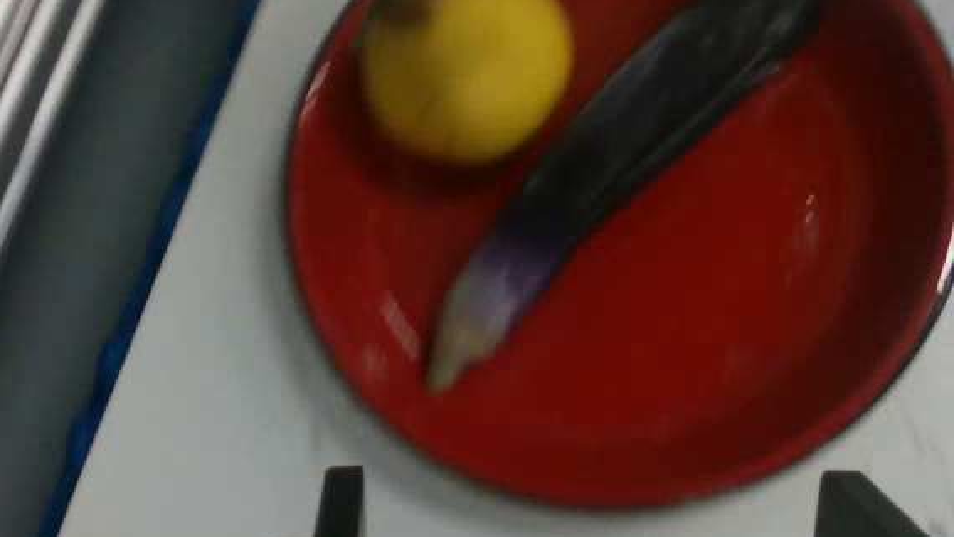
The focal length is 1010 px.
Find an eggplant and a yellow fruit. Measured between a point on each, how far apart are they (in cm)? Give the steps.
Eggplant: pixel (731, 39), depth ≈ 37.8 cm
Yellow fruit: pixel (466, 47), depth ≈ 35.9 cm
Offset across the image ≈ 9.9 cm
Depth offset = 37.8 - 35.9 = 1.9 cm
Straight-line distance = √(offset across the image² + depth offset²) = √(9.9² + 1.9²) = 10.1 cm
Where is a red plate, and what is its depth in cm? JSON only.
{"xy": [746, 308], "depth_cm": 37.4}
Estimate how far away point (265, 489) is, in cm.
39.6
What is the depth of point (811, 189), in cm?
37.9
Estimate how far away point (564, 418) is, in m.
0.375
